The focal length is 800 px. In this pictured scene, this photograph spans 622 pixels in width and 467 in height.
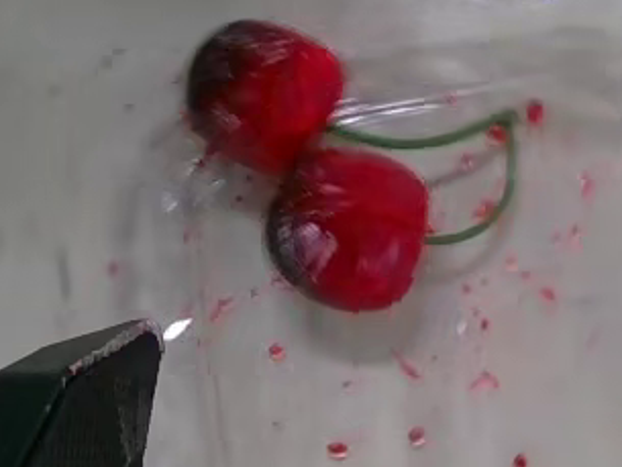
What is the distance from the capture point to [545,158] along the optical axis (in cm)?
17.0

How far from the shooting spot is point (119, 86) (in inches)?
7.25

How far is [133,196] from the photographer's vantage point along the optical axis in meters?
0.18

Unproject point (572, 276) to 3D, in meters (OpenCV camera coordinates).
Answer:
(0.054, 0.009, 0.163)

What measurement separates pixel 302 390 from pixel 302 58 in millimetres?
66

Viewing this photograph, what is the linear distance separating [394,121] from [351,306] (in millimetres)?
46

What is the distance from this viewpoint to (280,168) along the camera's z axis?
16.0cm

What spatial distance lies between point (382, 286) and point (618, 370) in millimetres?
52

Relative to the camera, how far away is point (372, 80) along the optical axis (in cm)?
17.8

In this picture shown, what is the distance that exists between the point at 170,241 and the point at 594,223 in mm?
90

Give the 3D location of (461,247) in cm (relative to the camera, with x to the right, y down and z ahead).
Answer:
(3.2, 0.3, 16.7)

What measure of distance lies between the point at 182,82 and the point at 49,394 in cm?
12.1

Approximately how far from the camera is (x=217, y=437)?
0.533 feet

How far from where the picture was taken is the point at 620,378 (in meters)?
0.16

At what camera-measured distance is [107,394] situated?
82 mm

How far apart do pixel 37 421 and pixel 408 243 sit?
0.09 metres

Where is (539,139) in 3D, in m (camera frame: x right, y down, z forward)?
(0.049, -0.020, 0.171)

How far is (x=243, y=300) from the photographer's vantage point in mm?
169
